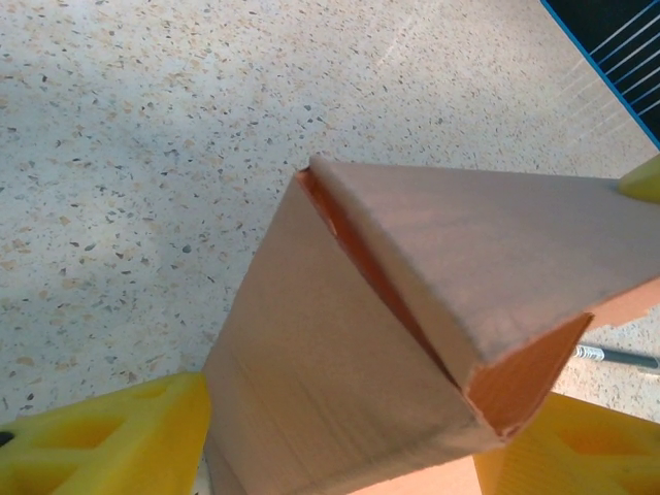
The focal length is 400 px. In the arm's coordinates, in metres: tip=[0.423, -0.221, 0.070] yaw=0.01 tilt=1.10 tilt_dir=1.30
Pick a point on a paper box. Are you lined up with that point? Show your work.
Paper box: at (340, 341)
Going straight down, the gripper lands at: (255, 423)
Gap right in the picture ≈ -0.018 m (measured parallel to the ground, though from here the point appears right of the landing spot)
Gap up in the picture ≈ 0.000 m
Picture right, in the arm's axes = (cos(yaw), sin(yaw)) = (cos(0.01), sin(0.01)) = (1.000, 0.010)
Picture up, in the arm's axes = (-sin(yaw), cos(yaw)) = (-0.010, 1.000)
Move = gap right · picture right + gap up · picture up = -0.018 · (1.000, 0.010) + 0.000 · (-0.010, 1.000) = (-0.018, 0.000) m
Goal = tip + move = (0.423, -0.221) + (-0.018, 0.000) = (0.405, -0.221) m
Length of the move = √((-0.018)² + 0.000²) = 0.018 m
Lined up (within 0.02 m)? 0.018 < 0.02, so yes
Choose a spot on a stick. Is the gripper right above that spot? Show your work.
Stick: at (619, 357)
Going straight down, the gripper lands at: (255, 423)
Gap right in the picture ≈ 0.237 m
Gap up in the picture ≈ 0.057 m
Picture right, in the arm's axes = (cos(yaw), sin(yaw)) = (cos(0.01), sin(0.01)) = (1.000, 0.010)
Picture up, in the arm's axes = (-sin(yaw), cos(yaw)) = (-0.010, 1.000)
Move = gap right · picture right + gap up · picture up = 0.237 · (1.000, 0.010) + 0.057 · (-0.010, 1.000) = (0.236, 0.059) m
Goal = tip + move = (0.423, -0.221) + (0.236, 0.059) = (0.659, -0.162) m
Length of the move = √(0.236² + 0.059²) = 0.243 m
Lined up (within 0.02 m)? 0.243 ≥ 0.02, so no
